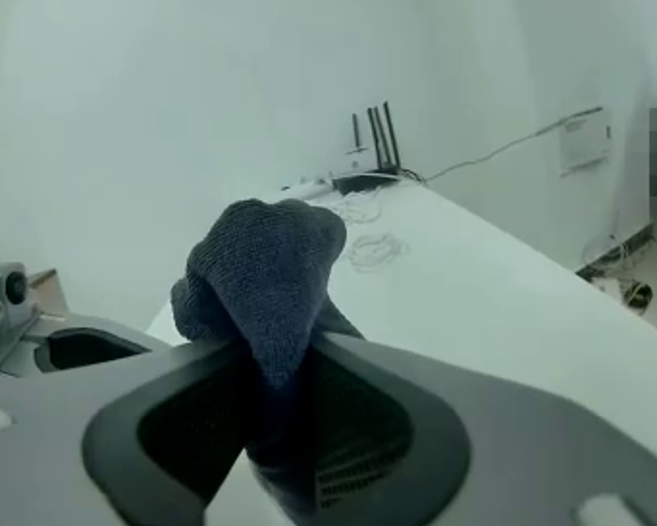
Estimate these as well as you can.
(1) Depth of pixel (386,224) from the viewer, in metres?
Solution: About 0.590 metres
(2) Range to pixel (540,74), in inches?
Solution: About 29.8 inches
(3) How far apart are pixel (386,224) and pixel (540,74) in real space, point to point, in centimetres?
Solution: About 82.5 centimetres
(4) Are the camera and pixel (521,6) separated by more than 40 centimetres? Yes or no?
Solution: Yes
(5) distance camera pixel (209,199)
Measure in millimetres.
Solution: About 981 millimetres
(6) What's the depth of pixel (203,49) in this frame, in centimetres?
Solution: About 74.3 centimetres
